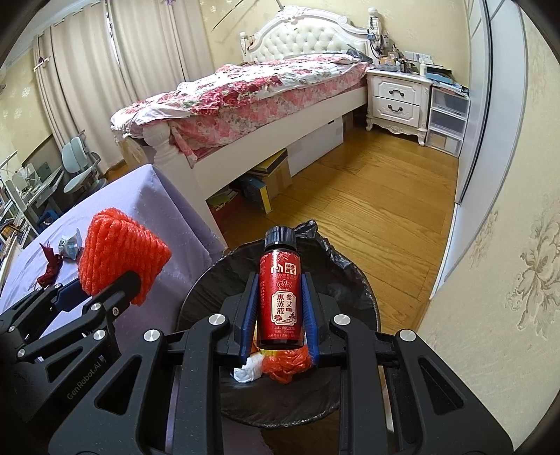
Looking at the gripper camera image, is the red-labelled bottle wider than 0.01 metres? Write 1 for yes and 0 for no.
1

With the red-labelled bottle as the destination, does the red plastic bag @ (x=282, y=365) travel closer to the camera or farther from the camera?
closer

